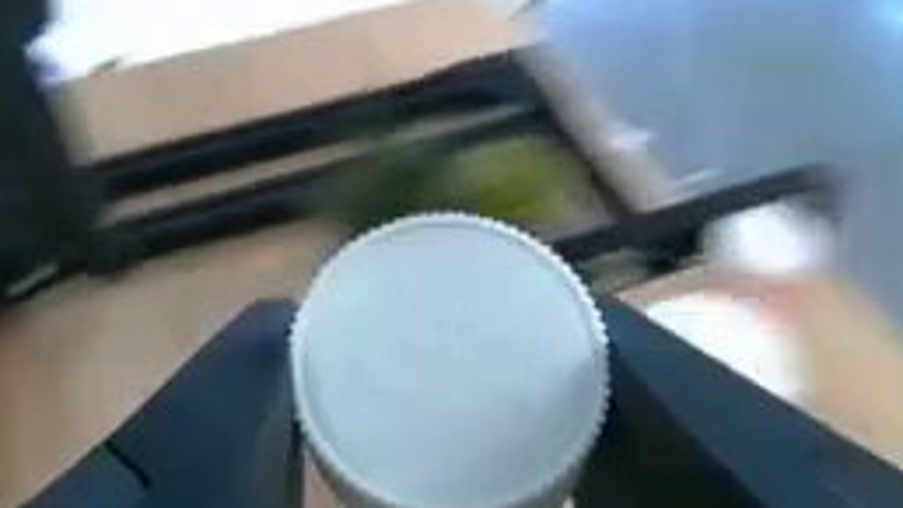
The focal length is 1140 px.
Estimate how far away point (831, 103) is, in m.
2.03
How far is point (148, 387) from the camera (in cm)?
56.6
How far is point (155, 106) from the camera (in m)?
0.73
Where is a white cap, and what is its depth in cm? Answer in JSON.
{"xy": [449, 376], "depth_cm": 8.9}
